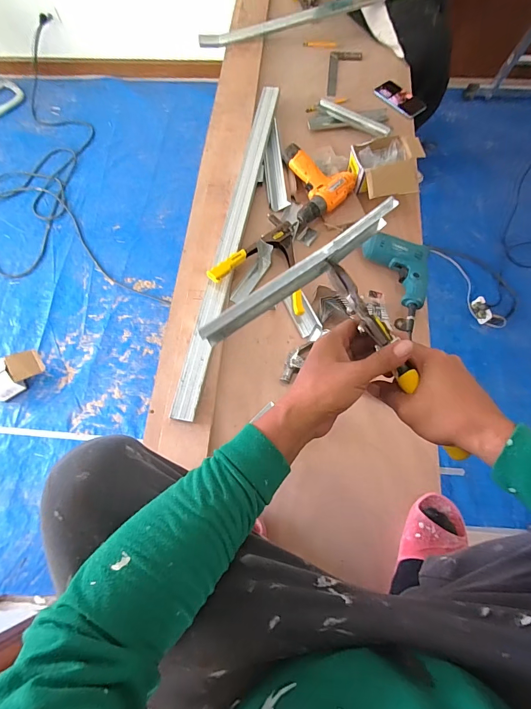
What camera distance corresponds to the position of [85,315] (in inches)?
65.33

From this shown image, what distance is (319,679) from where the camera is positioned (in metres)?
0.288

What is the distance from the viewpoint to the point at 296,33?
117.0 centimetres

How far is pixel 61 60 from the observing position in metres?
2.082

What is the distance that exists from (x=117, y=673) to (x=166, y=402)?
55.1 cm

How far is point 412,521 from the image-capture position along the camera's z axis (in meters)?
0.645

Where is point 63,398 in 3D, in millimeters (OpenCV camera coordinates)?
(-876, 189, 1534)

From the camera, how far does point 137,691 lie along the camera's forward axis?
0.758 ft

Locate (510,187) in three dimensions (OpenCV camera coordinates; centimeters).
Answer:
(116.6, -79.1, 167.7)

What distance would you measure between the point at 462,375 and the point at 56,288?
1.852 m

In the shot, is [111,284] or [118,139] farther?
[118,139]

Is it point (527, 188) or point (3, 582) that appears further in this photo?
point (527, 188)

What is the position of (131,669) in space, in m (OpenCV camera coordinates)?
(-0.088, 0.207, 0.232)

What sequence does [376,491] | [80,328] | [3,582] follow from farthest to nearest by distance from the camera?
[80,328], [3,582], [376,491]

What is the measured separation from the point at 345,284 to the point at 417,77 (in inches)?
46.30

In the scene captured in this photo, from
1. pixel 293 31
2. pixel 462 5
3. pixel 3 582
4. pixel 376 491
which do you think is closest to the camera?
pixel 376 491

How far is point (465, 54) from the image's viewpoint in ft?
6.592

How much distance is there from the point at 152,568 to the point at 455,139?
8.233 ft

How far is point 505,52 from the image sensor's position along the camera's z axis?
1896 mm

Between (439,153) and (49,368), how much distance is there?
2.288 m

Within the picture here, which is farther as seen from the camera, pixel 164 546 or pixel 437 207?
pixel 437 207

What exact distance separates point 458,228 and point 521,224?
11.63 inches

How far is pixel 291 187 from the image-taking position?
928 mm
